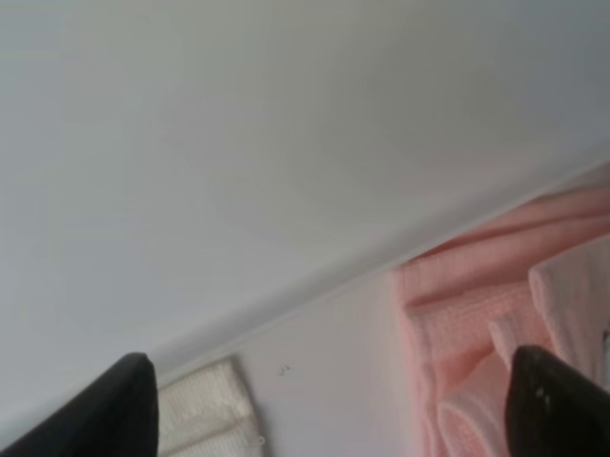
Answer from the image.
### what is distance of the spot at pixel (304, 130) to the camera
Around 20.0 cm.

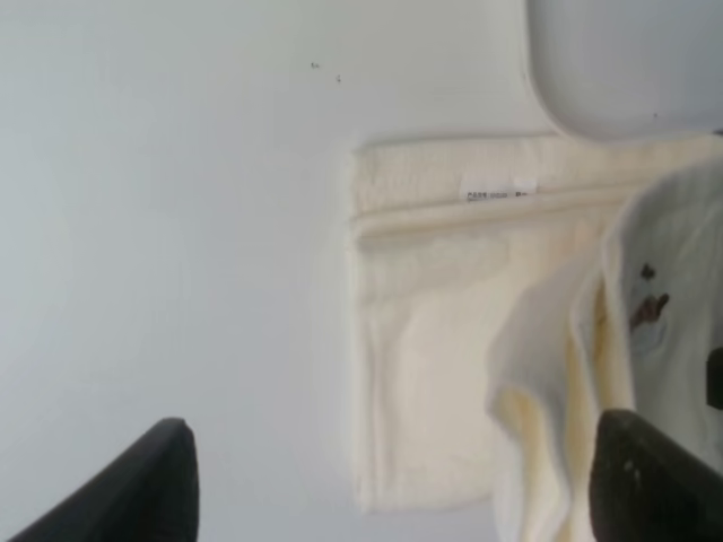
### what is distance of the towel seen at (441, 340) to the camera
Around 25.6 cm.

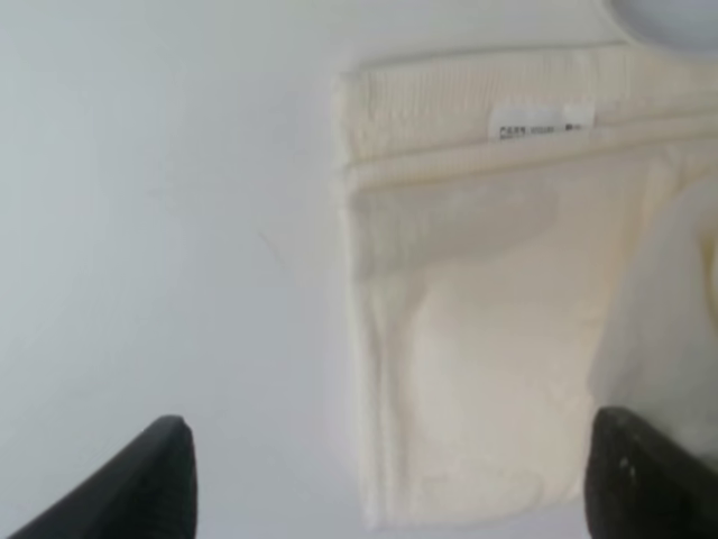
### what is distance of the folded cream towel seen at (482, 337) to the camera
Around 20.8 cm.

